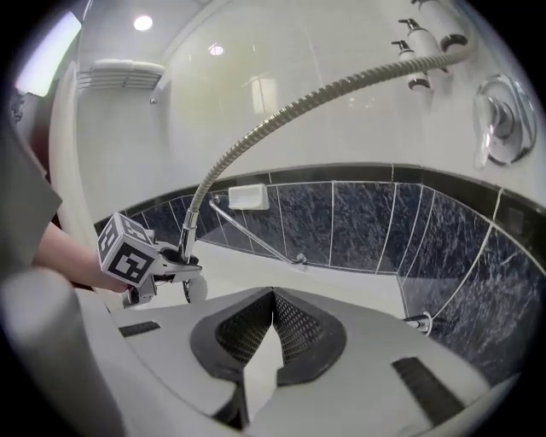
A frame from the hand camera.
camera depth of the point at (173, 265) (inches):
7.8
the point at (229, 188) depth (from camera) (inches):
26.1
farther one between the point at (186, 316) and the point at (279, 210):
point at (279, 210)
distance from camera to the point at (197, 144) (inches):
25.2
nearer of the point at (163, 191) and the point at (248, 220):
point at (248, 220)
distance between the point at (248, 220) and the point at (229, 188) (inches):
8.2
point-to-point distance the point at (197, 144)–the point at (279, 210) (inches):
25.2
